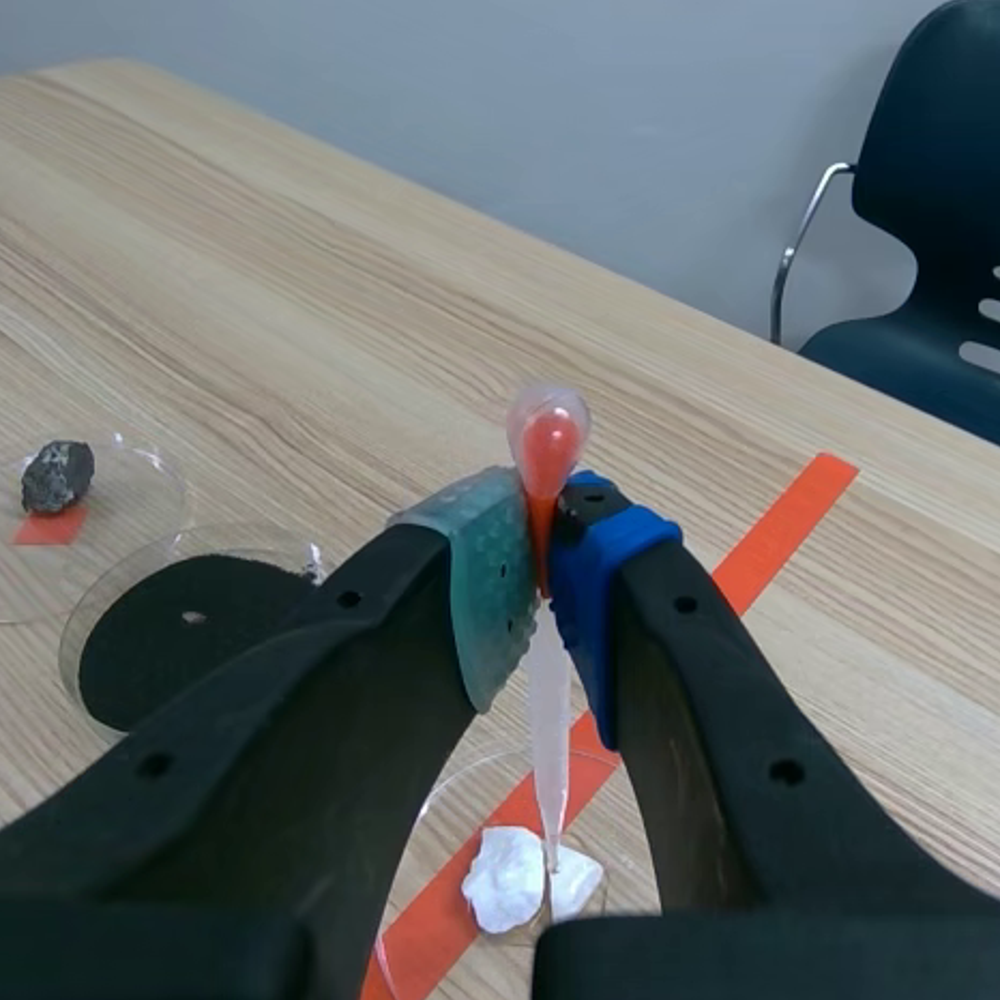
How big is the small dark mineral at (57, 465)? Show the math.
Physical size ≈ 2.7 cm
Edges: (57, 440), (57, 511)
Apparent size = 511 - 440 = 71 px
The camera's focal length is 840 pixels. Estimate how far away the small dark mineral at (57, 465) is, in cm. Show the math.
Distance = focal length * physical size / apparent size = 840 * 2.7 / 71 = 31.9 cm
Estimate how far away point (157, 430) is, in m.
0.357
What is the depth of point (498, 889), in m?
0.224
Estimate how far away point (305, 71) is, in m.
0.921
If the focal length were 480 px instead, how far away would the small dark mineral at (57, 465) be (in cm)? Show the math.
Distance = focal length * physical size / apparent size = 480 * 2.7 / 71 = 18.3 cm
